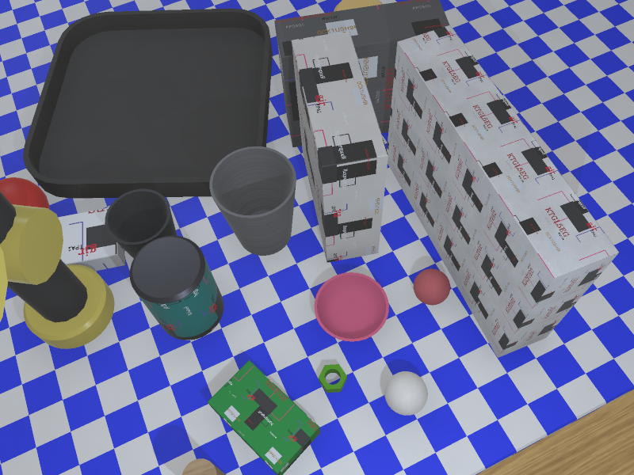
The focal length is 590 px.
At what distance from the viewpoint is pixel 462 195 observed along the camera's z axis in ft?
1.866

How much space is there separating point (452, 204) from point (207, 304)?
0.270 m

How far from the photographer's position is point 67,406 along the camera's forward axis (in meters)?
0.621

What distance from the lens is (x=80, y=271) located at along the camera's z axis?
2.166 ft

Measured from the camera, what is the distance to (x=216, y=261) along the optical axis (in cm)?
69.9

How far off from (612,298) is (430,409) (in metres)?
0.242

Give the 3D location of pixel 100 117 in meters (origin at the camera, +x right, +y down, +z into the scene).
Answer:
(-0.298, -0.165, 0.814)

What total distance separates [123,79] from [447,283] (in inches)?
21.40

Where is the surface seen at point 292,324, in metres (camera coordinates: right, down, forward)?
(-0.027, 0.096, 0.656)

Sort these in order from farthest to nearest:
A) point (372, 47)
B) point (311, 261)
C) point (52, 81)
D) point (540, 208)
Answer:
point (52, 81) → point (311, 261) → point (372, 47) → point (540, 208)

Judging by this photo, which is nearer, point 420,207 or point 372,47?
point 372,47

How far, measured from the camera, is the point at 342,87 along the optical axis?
1.883 ft

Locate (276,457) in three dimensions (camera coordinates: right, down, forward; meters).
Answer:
(-0.039, 0.209, 0.561)

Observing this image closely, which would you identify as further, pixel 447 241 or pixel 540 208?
pixel 447 241

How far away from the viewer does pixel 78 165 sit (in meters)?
0.774

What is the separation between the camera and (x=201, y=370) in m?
0.634

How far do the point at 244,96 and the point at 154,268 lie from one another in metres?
0.340

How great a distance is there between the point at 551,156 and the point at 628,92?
0.161 metres

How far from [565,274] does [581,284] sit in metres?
0.056

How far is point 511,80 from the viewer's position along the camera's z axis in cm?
82.0

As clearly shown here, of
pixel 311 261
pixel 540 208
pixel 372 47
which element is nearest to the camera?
pixel 540 208

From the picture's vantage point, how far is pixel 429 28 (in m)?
0.653
